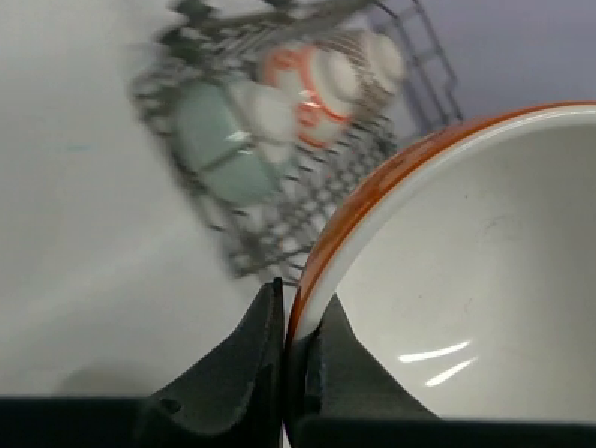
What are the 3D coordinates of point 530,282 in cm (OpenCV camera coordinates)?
(6.9, 1.7, 17.1)

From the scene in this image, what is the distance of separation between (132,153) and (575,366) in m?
0.35

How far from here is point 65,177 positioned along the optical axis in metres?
0.39

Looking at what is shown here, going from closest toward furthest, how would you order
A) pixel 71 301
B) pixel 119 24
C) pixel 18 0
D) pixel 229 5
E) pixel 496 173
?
1. pixel 496 173
2. pixel 71 301
3. pixel 18 0
4. pixel 119 24
5. pixel 229 5

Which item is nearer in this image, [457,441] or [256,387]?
[457,441]

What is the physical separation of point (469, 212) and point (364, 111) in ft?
1.68

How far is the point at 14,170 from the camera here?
14.37 inches

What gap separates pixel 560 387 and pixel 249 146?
325 millimetres

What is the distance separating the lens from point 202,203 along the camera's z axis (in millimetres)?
473

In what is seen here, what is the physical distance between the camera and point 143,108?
455 millimetres

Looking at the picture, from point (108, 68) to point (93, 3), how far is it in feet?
0.18

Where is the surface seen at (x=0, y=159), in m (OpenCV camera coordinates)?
(-0.178, -0.039, 0.361)

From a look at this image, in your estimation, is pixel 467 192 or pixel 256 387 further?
pixel 467 192

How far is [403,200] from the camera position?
0.359 ft

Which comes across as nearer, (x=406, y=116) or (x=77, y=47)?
(x=77, y=47)

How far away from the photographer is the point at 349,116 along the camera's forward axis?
1.912 ft

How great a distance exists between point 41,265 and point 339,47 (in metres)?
0.41

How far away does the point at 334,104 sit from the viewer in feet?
1.83

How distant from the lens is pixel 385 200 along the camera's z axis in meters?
0.11

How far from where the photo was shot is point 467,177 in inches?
5.95

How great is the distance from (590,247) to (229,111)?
0.33 meters

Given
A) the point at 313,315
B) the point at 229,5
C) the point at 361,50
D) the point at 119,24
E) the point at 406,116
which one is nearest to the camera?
the point at 313,315

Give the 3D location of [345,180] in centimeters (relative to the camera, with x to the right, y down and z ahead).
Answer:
(5.2, -4.7, 63.7)
